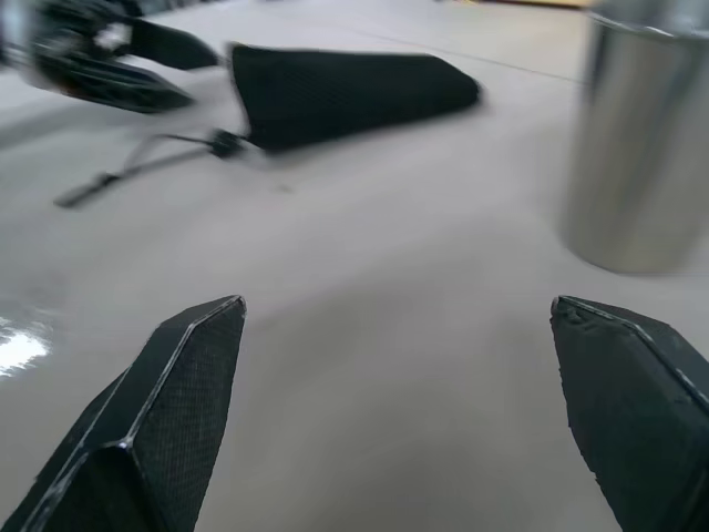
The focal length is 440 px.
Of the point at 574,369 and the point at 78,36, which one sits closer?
the point at 574,369

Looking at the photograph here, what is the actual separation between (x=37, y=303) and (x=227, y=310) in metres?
0.134

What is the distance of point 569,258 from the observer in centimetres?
15.6

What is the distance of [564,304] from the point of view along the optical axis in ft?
0.307

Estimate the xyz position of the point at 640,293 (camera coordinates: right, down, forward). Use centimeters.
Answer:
(9.5, 0.9, 14.1)

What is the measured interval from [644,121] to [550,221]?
0.165ft

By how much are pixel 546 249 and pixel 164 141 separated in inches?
9.02

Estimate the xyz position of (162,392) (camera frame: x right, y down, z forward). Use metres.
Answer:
(-0.026, 0.018, 0.062)

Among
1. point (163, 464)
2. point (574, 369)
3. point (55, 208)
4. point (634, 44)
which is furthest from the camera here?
point (55, 208)

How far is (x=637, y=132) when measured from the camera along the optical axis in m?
0.132

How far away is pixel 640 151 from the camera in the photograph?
0.134 meters

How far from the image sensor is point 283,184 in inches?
8.67

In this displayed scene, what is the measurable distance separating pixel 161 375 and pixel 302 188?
16.1cm

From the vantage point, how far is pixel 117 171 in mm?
250

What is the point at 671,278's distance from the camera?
0.473ft

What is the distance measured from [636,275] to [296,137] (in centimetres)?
18.3

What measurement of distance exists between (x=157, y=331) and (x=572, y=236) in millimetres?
150

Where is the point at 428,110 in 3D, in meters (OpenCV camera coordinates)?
(0.048, -0.094, 0.266)

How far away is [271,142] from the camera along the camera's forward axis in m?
0.249

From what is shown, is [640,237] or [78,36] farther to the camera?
[78,36]

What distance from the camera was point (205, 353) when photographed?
76 millimetres

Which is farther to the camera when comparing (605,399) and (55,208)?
(55,208)

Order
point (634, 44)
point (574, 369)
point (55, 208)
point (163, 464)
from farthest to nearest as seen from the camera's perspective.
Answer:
point (55, 208)
point (634, 44)
point (574, 369)
point (163, 464)
